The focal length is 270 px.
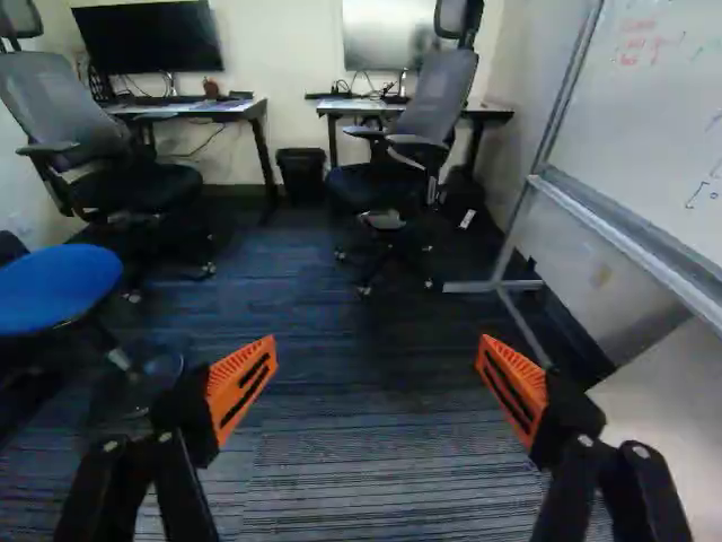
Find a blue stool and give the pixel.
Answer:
(58,288)

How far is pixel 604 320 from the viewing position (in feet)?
3.625

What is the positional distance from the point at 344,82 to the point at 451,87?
1.211m

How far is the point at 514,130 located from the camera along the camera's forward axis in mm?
1734

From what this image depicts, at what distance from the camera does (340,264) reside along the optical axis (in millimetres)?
1715

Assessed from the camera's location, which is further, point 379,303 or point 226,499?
point 379,303

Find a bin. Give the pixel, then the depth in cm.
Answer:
(300, 173), 218.7 cm

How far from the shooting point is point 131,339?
1.242m

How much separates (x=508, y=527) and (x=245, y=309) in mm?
1356

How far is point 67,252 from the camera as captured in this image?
0.752 metres

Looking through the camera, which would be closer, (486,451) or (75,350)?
(486,451)

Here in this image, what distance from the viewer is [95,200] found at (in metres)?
1.203

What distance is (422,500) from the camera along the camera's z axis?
2.648 ft

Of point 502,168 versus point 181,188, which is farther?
point 502,168

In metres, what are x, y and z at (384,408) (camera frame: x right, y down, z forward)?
(0.052, 0.482, 1.023)

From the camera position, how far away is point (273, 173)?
239.4cm

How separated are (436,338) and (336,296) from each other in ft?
1.887

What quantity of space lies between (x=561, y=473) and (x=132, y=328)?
1718 mm

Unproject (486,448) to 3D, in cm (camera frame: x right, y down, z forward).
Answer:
(40.0, 57.5, 91.7)
